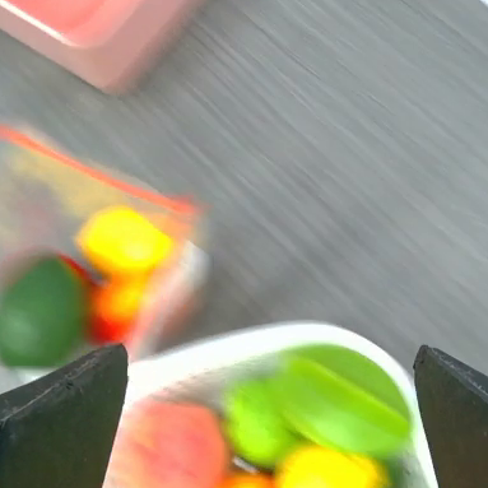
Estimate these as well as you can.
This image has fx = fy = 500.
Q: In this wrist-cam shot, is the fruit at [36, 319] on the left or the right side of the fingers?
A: Hmm, left.
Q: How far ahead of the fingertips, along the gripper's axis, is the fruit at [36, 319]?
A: About 4.6 inches.
